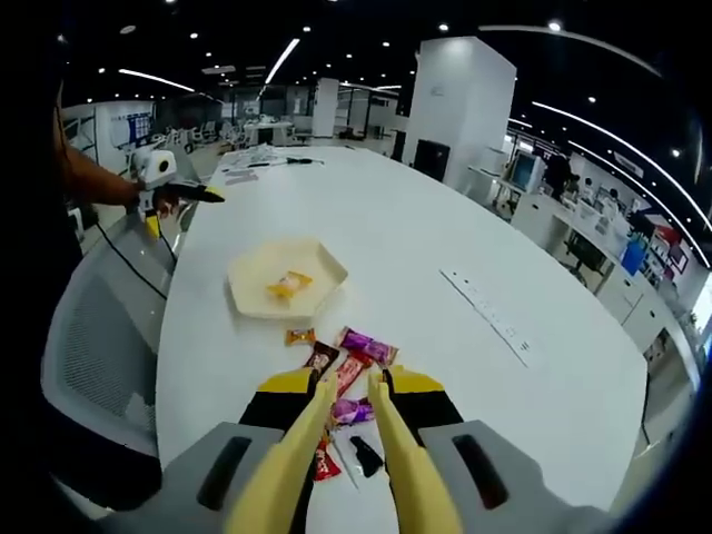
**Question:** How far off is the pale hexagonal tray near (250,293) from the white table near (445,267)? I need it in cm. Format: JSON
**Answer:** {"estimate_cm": 42.5}

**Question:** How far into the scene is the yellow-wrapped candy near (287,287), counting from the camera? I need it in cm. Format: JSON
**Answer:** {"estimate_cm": 37.6}

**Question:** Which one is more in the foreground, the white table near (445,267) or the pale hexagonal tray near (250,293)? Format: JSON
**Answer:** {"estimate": "pale hexagonal tray"}

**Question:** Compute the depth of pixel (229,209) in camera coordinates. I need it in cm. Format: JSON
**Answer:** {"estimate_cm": 64.6}

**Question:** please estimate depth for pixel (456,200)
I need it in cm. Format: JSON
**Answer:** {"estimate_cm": 98.5}

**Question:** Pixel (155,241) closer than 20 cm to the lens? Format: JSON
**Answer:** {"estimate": false}

